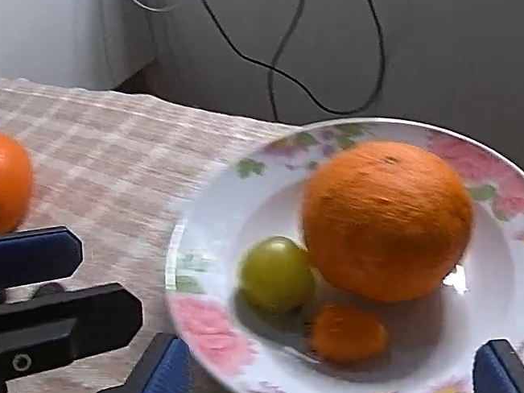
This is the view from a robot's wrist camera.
Distance of the large orange at pixel [388, 214] from the lens?
Answer: 182 mm
gripper aperture needed for the green round fruit at pixel [276, 279]?
Answer: 31 mm
Before the grasp: does the large orange at pixel [388, 214] fit within a 48 mm grip aperture?
Answer: no
Distance of the white floral plate at pixel [513, 279] from the lens?
Answer: 210 mm
